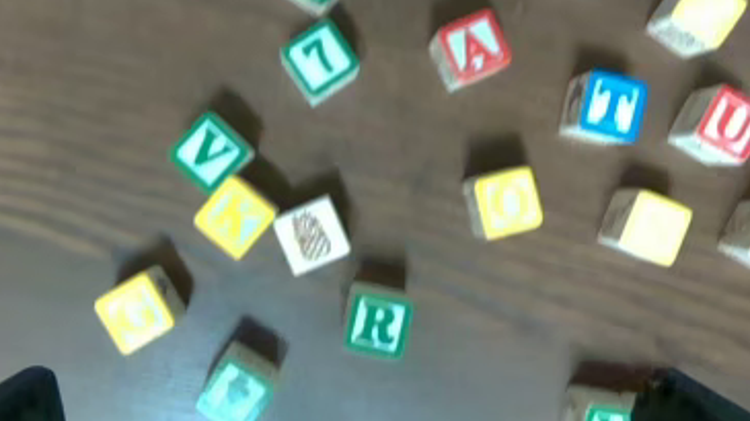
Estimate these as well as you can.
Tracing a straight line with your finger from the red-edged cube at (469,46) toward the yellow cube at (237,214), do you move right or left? Left.
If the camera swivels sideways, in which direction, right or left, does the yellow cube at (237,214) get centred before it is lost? Left.
